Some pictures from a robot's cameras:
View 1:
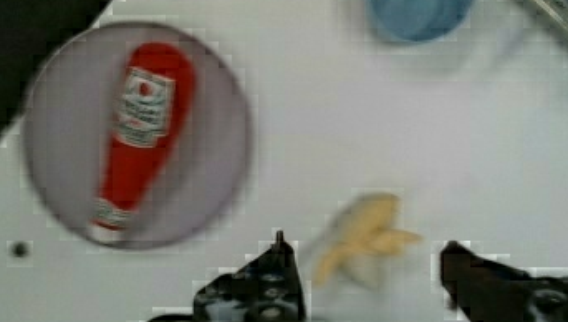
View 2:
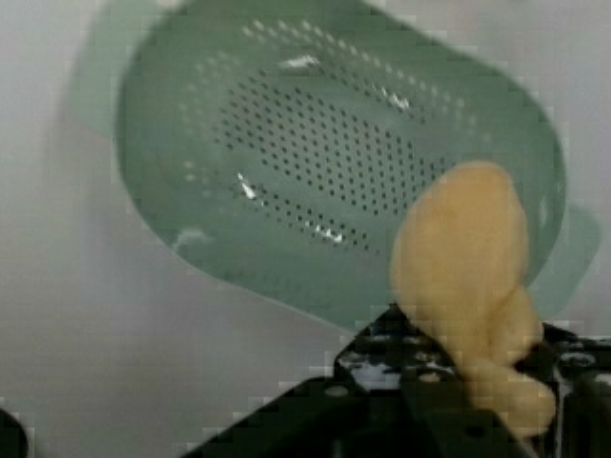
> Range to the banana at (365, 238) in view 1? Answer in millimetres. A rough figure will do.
approx. 568 mm
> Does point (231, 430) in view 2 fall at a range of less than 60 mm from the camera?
no
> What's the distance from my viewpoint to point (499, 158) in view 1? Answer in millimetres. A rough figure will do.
approx. 583 mm
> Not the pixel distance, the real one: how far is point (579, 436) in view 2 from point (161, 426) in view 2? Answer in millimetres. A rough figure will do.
approx. 347 mm
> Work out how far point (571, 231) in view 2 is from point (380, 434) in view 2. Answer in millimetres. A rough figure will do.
approx. 343 mm
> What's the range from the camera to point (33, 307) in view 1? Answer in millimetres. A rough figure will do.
approx. 557 mm
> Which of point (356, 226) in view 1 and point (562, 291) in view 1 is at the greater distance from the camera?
point (356, 226) in view 1
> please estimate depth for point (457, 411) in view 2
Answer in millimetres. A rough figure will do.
approx. 92 mm
